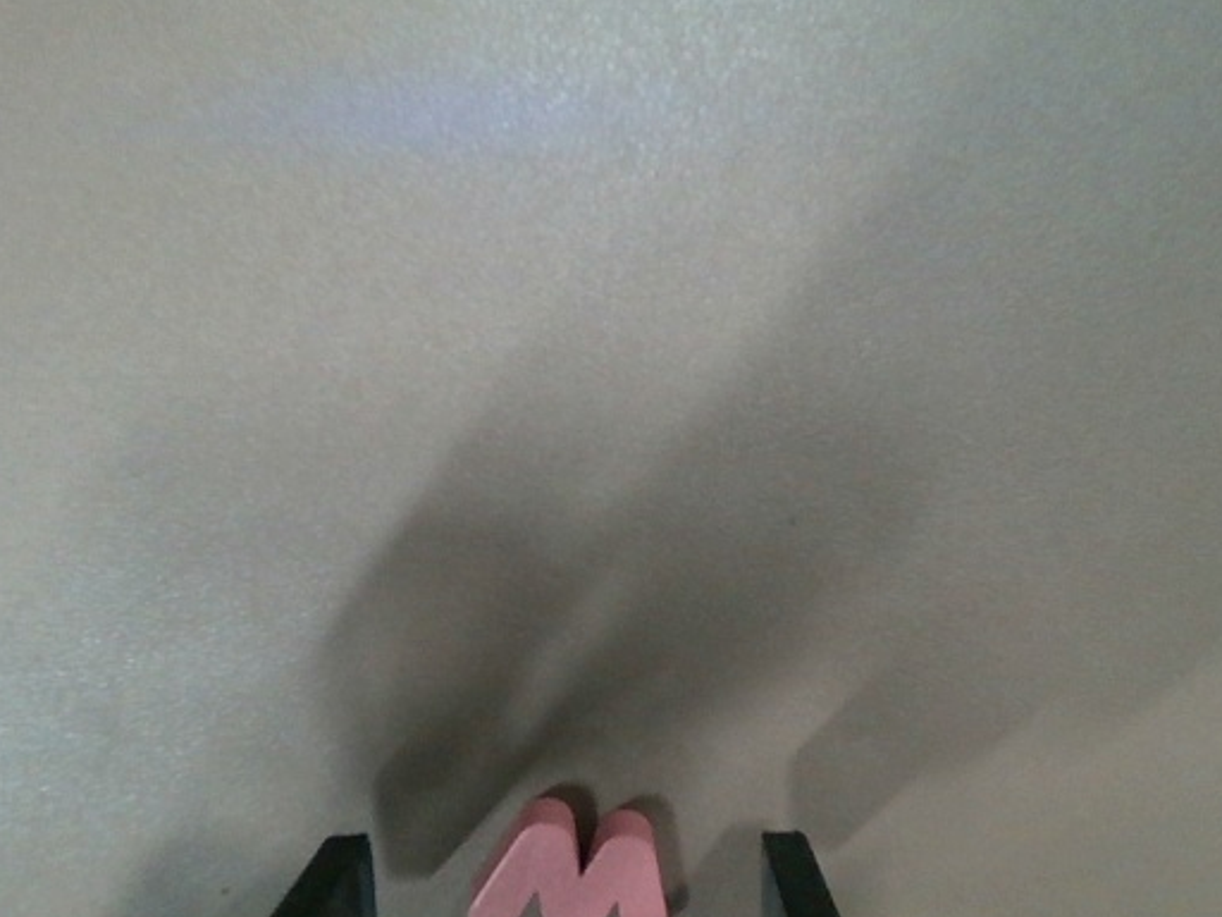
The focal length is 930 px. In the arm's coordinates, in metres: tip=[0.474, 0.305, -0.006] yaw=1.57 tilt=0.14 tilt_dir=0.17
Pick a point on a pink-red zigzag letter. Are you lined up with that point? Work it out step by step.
Pink-red zigzag letter: pixel (535, 860)
Going straight down, the gripper lands at: (567, 865)
Error right in the image ≈ -0.005 m
Error up in the image ≈ 0.006 m
Image right, in the arm's axes = (cos(yaw), sin(yaw)) = (cos(1.57), sin(1.57)) = (0.001, 1.000)
Image up, in the arm's axes = (-sin(yaw), cos(yaw)) = (-1.000, 0.001)
Move = error right × image right + error up × image up = -0.005 × (0.001, 1.000) + 0.006 × (-1.000, 0.001) = (-0.006, -0.005) m
Goal = tip + move = (0.474, 0.305) + (-0.006, -0.005) = (0.468, 0.300) m
Distance to move = √((-0.006)² + (-0.005)²) = 0.008 m
Lined up (within 0.02 m)? 0.008 < 0.02, so yes
